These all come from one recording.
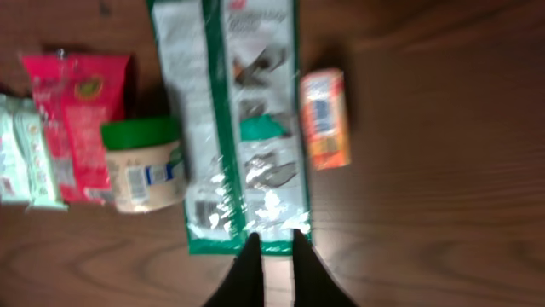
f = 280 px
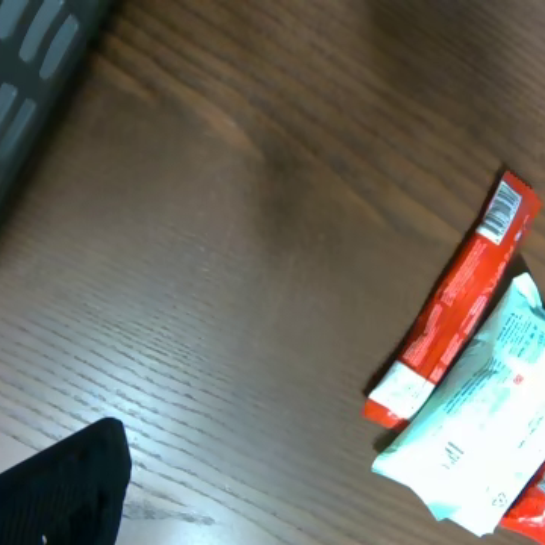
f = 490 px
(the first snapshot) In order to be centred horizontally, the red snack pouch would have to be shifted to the right.
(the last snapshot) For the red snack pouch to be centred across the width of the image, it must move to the left.
